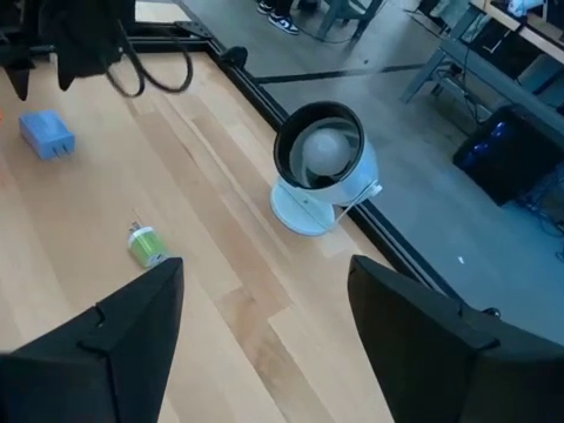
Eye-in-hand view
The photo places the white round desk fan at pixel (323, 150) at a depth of 45.9 cm.
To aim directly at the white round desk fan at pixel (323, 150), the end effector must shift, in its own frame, down.
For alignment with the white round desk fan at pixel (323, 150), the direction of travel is right.
